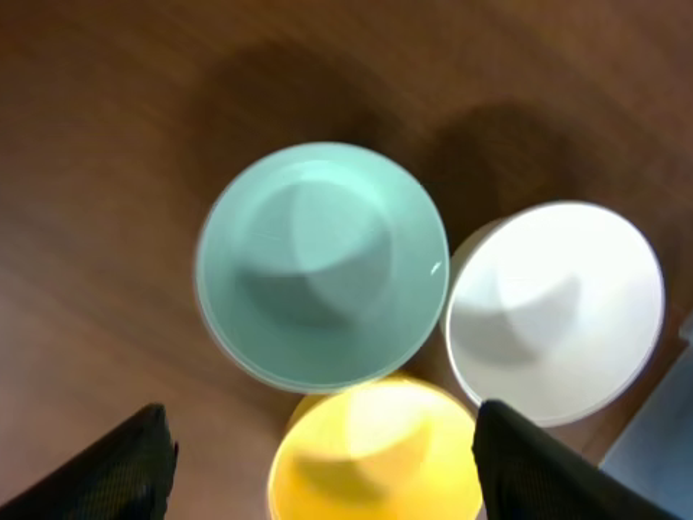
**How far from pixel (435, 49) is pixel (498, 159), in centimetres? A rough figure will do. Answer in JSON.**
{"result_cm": 7}

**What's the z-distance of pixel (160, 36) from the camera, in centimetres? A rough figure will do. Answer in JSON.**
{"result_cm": 24}

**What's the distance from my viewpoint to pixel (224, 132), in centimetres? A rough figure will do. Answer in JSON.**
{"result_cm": 25}

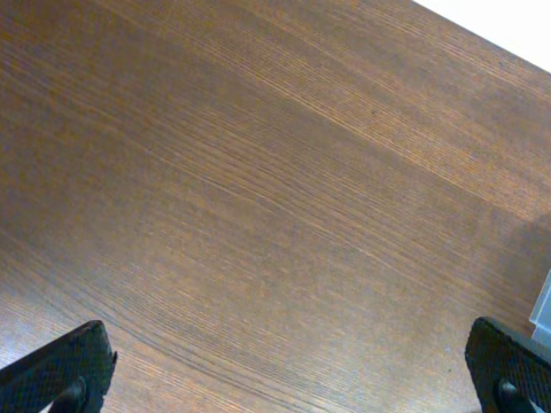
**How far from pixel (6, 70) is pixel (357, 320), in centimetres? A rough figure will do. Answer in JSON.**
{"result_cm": 41}

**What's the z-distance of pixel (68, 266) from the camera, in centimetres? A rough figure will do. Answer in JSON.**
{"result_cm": 35}

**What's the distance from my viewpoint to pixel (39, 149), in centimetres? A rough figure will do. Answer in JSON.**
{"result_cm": 36}

